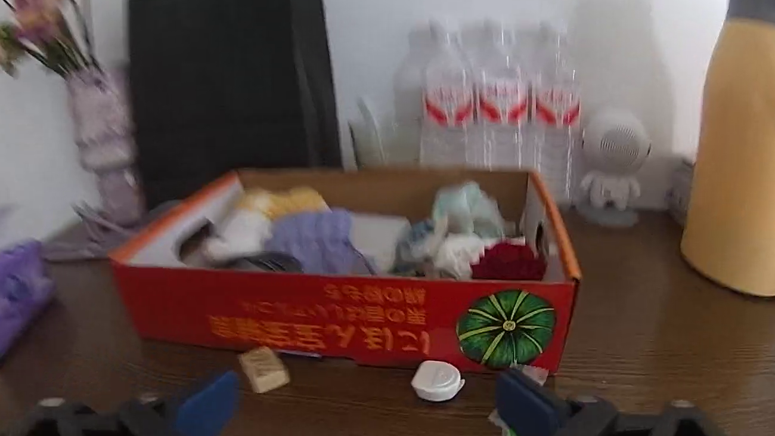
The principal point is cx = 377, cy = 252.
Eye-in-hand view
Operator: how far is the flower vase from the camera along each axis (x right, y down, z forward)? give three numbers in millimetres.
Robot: (-374, -230, 495)
